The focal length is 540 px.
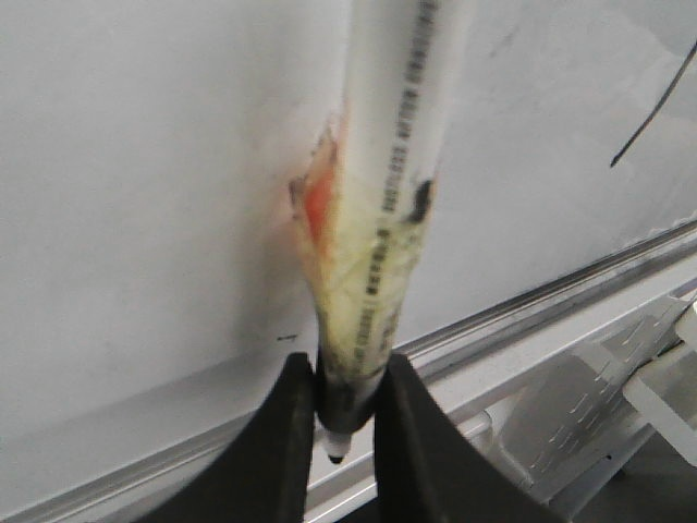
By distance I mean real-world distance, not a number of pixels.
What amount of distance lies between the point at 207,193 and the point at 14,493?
7.7cm

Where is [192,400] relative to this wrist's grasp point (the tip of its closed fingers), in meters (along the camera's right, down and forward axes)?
(-0.036, 0.004, 0.008)

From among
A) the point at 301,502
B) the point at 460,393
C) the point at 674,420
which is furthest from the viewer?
the point at 674,420

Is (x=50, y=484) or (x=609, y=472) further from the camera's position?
(x=609, y=472)

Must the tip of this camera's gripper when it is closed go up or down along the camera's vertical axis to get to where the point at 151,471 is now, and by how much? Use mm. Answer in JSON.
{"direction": "down", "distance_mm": 24}

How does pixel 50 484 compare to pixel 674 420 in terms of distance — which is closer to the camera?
pixel 50 484

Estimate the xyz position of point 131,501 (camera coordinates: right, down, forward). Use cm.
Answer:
(-5.3, 6.4, 13.2)

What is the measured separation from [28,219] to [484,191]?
0.101 m

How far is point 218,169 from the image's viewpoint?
0.088m

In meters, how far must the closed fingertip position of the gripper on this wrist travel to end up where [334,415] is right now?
0.013

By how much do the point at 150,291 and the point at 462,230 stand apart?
8.2 centimetres

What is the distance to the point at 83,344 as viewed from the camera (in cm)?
9.5

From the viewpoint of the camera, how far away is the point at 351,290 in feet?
0.282

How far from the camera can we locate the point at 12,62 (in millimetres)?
63

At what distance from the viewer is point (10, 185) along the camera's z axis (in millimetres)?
71

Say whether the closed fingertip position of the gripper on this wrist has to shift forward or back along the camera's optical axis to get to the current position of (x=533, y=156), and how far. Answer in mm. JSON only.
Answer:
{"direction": "forward", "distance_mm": 24}

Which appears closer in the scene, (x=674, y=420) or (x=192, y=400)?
(x=192, y=400)

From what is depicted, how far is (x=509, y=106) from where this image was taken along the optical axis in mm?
121

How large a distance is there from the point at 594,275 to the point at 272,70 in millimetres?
189

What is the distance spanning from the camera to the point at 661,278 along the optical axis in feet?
1.021

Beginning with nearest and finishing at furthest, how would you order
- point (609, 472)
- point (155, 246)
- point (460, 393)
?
point (155, 246) → point (460, 393) → point (609, 472)

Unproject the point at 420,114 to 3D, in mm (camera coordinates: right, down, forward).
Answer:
(9, -16, 68)

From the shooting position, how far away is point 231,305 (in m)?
0.111

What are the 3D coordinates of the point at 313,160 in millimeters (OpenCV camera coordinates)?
(-6, -14, 96)

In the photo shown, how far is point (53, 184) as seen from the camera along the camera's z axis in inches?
2.92

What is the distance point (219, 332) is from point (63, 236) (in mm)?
42
